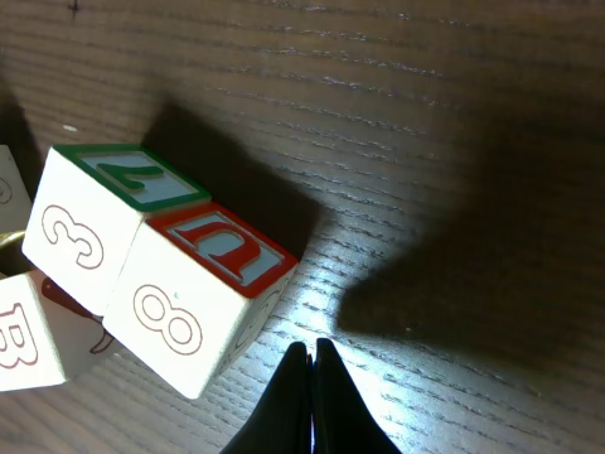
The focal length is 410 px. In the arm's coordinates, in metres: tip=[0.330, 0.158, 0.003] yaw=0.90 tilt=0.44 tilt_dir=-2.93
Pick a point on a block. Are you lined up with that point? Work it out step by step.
Block: pixel (208, 271)
Spot straight below the gripper: (323, 347)
Gap right in the image ≈ -0.015 m
Gap up in the image ≈ 0.027 m
Image right, in the arm's axes = (cos(yaw), sin(yaw)) = (cos(0.90), sin(0.90)) = (0.622, 0.783)
Image up, in the arm's axes = (-sin(yaw), cos(yaw)) = (-0.783, 0.622)
Move = gap right * image right + gap up * image up = -0.015 * (0.622, 0.783) + 0.027 * (-0.783, 0.622) = (-0.030, 0.005) m
Goal = tip + move = (0.330, 0.158) + (-0.030, 0.005) = (0.300, 0.163) m
Distance to move = sqrt((-0.030)^2 + 0.005^2) = 0.030 m
Lined up (within 0.02 m)? 0.030 >= 0.02, so no
